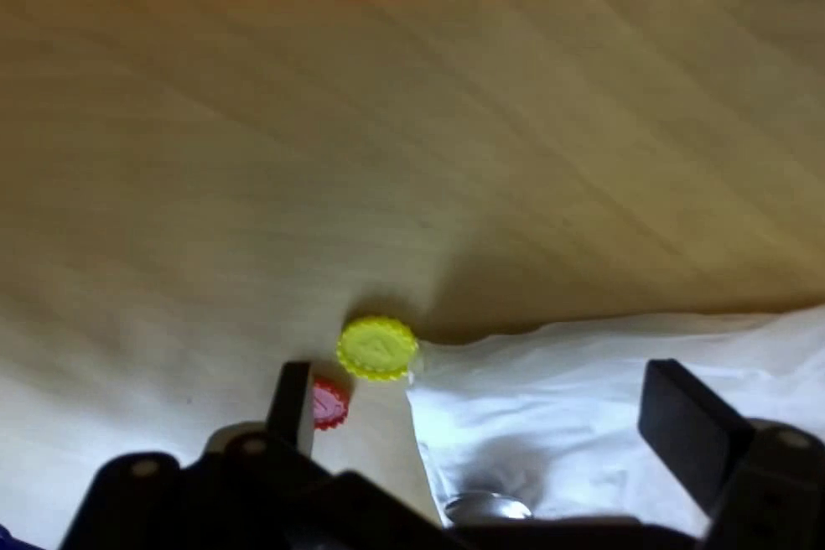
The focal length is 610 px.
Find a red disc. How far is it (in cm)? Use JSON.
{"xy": [329, 405], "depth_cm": 27.6}
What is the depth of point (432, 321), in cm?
23.9
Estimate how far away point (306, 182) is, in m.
0.204
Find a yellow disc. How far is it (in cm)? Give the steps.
Location: (377, 348)
Edges: (338, 338), (415, 357)
Size in pixels = sqrt((415 - 338)**2 + (357 - 338)**2) = 79 px
Actual size ~ 3.2 cm
Depth = focal length * actual size / size in pixels = 610 * 3.2 / 79 = 24.7 cm
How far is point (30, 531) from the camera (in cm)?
40.9
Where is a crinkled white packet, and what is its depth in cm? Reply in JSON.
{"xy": [546, 378], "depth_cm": 24.4}
